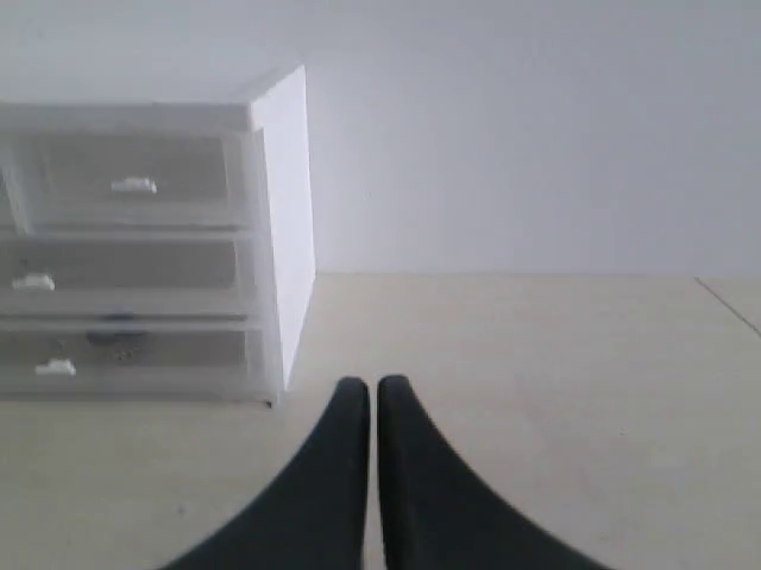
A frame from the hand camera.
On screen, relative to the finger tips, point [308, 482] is lower.
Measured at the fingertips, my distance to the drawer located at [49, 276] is 0.414 metres.
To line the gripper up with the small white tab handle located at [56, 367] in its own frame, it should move 0.251 metres left and 0.171 metres down.
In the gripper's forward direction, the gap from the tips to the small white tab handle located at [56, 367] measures 0.312 metres.
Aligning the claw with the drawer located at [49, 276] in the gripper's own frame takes 0.246 metres left and 0.096 metres down.
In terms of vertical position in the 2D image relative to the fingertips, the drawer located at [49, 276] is further up.
